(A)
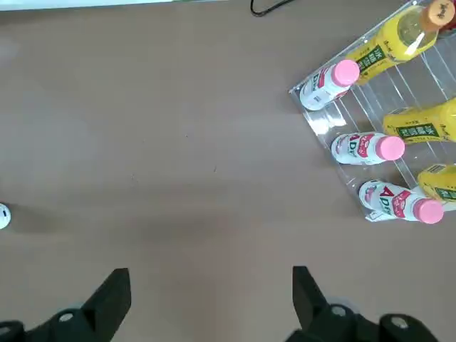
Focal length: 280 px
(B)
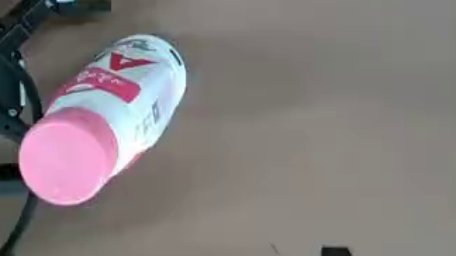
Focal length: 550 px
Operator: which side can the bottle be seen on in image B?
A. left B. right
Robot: A
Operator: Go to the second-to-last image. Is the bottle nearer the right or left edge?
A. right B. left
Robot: A
